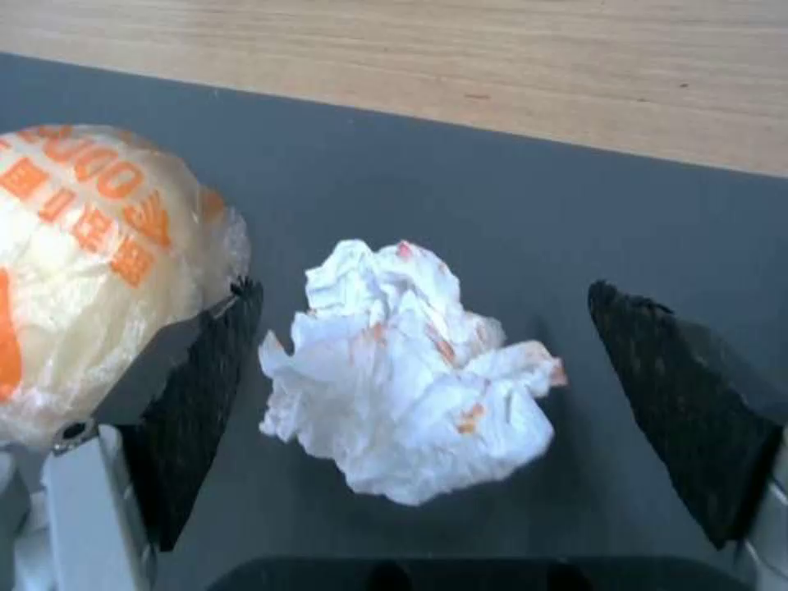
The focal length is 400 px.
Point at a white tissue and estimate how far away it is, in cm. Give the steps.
Location: (398, 387)
Edge pixels: (301, 312), (530, 460)
Size in the image = √((530 - 301)² + (460 - 312)²) = 273 px
Physical size ≈ 7.4 cm
Distance from the camera = focal length · physical size / size in the image = 400 · 7.4 / 273 = 10.8 cm
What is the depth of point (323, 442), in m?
0.112
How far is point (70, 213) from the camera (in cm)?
11.3
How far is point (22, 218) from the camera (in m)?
0.110
